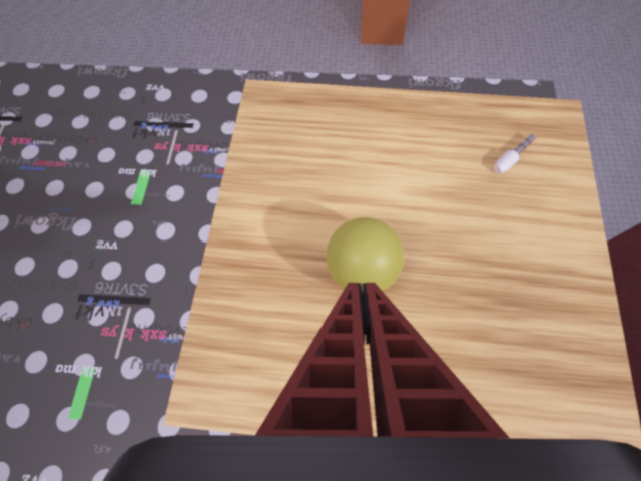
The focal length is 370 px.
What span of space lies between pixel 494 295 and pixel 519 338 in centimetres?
3.5

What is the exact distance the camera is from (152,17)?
1.577 meters

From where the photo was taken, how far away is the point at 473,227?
30.1 cm

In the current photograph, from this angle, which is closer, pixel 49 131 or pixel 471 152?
pixel 471 152

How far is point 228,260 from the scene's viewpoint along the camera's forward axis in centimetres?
30.5

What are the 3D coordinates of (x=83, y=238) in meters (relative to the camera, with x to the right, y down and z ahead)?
(-0.197, -0.001, 0.321)

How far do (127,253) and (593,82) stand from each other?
5.467 feet

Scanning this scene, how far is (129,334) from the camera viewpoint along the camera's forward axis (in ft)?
0.948

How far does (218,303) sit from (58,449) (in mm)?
140

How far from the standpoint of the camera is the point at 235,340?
0.281m

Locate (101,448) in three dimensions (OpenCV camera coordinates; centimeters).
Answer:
(-14.9, 14.2, 26.1)

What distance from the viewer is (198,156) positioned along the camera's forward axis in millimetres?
345

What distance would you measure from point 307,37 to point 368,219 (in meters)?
1.470

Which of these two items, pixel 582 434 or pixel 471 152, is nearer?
pixel 582 434

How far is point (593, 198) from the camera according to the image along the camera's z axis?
0.304 m

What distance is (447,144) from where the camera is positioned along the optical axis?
33.3 centimetres
